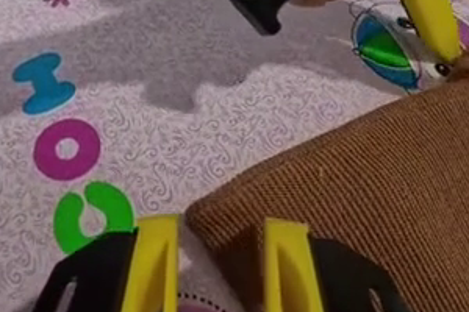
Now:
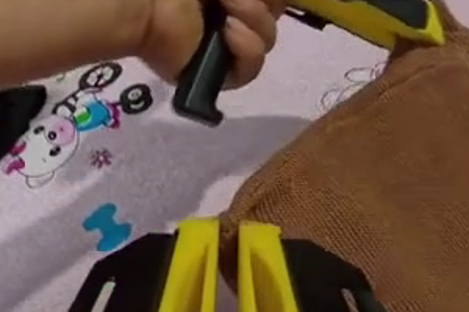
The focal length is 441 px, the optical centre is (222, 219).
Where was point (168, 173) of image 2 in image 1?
[139, 34]
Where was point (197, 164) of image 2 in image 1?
[181, 33]
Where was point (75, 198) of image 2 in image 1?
[12, 38]
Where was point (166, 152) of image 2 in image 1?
[144, 8]
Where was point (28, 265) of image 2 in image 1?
out of view
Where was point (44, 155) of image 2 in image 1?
out of view
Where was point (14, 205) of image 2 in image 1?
out of view
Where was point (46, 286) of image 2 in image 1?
out of view
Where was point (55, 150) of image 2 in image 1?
out of view
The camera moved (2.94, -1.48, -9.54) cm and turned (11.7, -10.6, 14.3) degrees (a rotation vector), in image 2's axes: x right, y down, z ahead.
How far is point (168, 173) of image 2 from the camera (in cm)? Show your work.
In image 1: (139, 34)
Lens distortion: too large to triangulate
Estimated depth ≈ 41.3 cm
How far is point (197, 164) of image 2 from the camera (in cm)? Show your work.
In image 1: (181, 33)
Lens distortion: too large to triangulate
Estimated depth ≈ 41.2 cm
